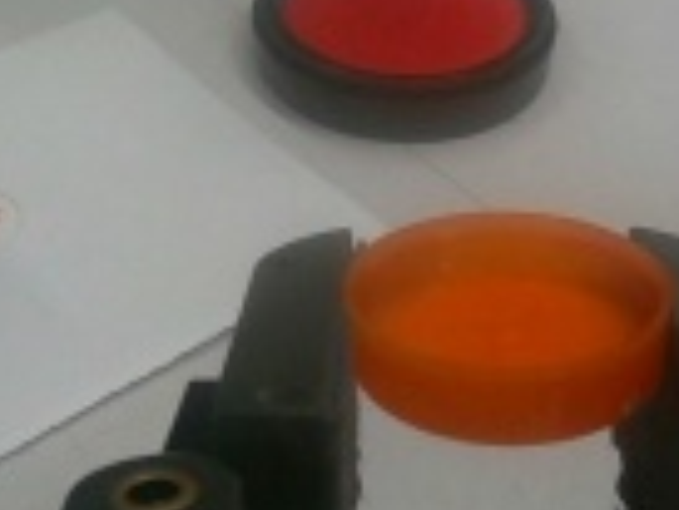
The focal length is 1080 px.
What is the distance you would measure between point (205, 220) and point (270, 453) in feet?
0.494

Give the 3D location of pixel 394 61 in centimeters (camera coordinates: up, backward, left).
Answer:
(4.1, -22.9, -1.2)

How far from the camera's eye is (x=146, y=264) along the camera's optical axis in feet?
0.668

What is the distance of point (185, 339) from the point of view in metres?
0.191

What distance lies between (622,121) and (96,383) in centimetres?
12.6

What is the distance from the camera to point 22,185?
22.0 centimetres

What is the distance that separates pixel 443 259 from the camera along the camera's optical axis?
99 millimetres

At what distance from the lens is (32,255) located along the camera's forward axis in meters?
0.206

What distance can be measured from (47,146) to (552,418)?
170 millimetres

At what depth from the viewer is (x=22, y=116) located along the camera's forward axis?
0.236 m

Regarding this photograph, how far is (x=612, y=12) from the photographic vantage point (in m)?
0.265

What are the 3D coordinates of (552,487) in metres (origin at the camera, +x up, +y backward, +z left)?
(-0.037, -0.169, -0.034)

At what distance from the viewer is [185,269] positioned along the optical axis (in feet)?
0.666
